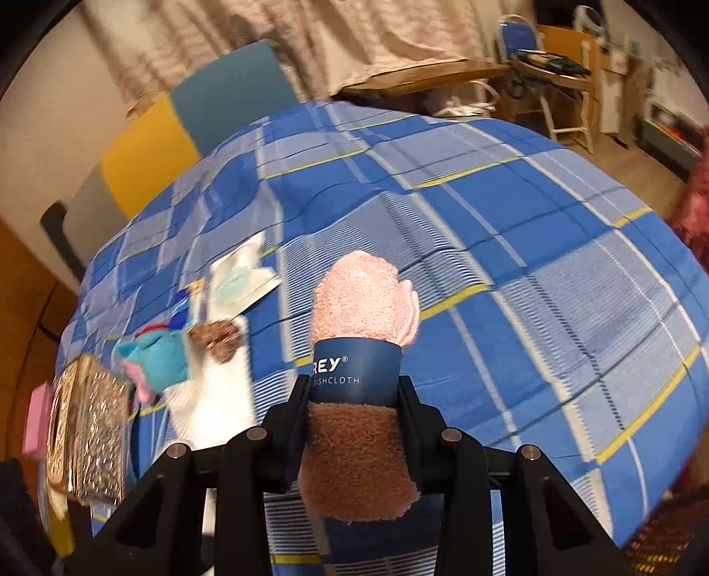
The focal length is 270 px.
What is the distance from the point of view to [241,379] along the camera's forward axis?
213 millimetres

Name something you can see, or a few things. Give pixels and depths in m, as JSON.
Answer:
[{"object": "rolled pink dishcloth", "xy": [363, 301], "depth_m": 0.115}]

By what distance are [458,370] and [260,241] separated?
10.70 inches

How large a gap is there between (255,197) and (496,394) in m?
0.42

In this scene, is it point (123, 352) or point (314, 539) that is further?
point (123, 352)

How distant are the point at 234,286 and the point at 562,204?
0.36 metres

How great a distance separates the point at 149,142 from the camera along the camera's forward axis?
59.2 centimetres

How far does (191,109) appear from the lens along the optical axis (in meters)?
0.58

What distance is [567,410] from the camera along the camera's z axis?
0.395 feet

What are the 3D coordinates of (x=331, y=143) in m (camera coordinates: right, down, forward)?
(-0.036, -0.288, 0.408)

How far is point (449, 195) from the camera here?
26.3cm

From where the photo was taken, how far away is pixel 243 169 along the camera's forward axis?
41.3 cm

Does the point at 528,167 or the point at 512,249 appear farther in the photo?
the point at 528,167

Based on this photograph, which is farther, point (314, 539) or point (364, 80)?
point (364, 80)

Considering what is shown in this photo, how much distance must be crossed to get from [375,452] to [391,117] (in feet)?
1.99

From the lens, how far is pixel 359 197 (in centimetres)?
29.6

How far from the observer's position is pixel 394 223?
0.26m

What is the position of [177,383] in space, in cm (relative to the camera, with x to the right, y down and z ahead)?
(-16.0, 6.7, 20.7)
